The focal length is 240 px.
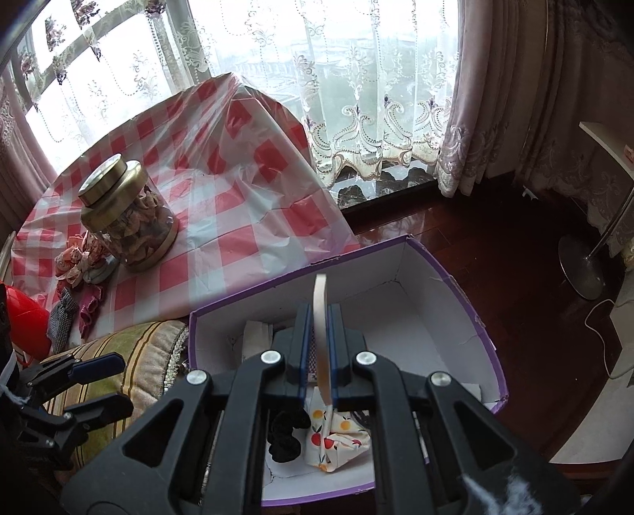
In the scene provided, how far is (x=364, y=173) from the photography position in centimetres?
105.5

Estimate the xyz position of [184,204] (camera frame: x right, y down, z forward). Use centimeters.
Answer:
(-26.3, -8.2, 41.5)

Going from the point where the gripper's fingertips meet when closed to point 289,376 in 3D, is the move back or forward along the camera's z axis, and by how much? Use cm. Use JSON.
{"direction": "back", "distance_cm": 5.6}

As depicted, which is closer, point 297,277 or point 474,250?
point 297,277

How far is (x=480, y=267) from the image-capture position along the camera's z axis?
0.91 meters

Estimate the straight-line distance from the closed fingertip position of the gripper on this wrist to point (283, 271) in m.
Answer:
0.18

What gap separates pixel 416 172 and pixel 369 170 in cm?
33.9

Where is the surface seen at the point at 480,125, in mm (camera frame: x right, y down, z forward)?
(644, -486, 735)

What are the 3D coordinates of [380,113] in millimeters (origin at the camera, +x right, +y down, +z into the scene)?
(248, -553, 885)

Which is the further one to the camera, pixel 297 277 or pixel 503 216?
pixel 503 216

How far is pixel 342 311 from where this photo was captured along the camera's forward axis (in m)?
0.36

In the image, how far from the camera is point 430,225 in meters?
1.09

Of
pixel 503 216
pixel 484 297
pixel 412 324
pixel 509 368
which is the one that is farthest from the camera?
pixel 503 216

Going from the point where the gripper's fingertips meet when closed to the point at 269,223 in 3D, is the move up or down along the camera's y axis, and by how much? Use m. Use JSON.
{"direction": "up", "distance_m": 0.070}

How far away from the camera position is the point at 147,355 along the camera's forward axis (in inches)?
7.84

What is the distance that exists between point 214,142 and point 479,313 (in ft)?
3.40

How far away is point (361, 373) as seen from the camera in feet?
0.24

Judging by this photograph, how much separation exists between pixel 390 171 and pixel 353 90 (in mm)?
543

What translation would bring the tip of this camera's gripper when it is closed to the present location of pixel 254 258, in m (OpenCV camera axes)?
(-0.088, -0.021, 0.185)

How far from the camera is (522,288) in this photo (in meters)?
0.81

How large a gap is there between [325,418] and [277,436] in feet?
0.21

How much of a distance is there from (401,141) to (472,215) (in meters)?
0.53

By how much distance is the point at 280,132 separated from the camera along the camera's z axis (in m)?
0.35

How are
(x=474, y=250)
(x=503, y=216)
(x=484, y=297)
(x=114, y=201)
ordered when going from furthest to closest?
1. (x=503, y=216)
2. (x=474, y=250)
3. (x=484, y=297)
4. (x=114, y=201)

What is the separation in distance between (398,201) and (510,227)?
0.65 meters

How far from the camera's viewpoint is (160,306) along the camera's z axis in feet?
0.94

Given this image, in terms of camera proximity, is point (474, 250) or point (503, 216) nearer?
point (474, 250)
